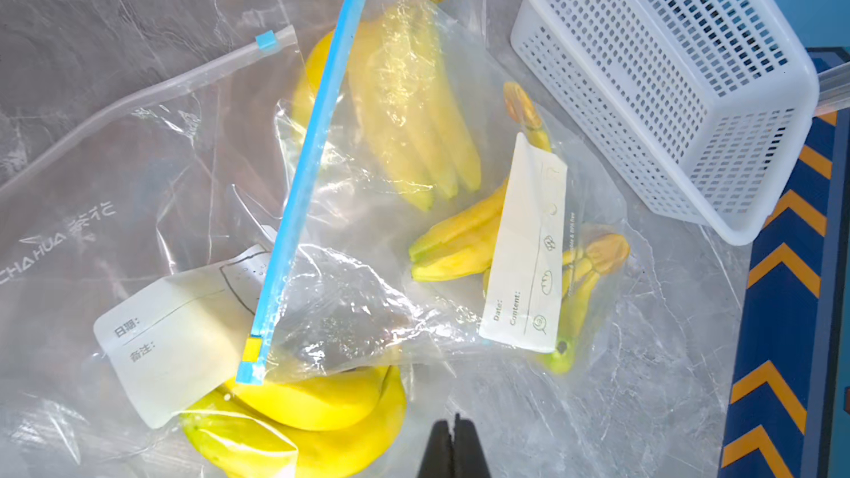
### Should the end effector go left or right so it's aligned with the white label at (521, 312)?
right

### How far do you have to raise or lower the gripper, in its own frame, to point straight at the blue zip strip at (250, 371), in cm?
9.2 centimetres down

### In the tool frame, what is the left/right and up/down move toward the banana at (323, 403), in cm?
8.8 centimetres to the left; 12.5 centimetres down

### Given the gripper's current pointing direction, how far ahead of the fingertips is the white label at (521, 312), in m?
0.141 metres

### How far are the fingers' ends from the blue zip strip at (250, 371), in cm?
19.0 centimetres

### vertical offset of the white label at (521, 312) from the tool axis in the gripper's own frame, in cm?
7.5 centimetres down

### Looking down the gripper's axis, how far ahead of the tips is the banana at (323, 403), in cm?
11.5 centimetres

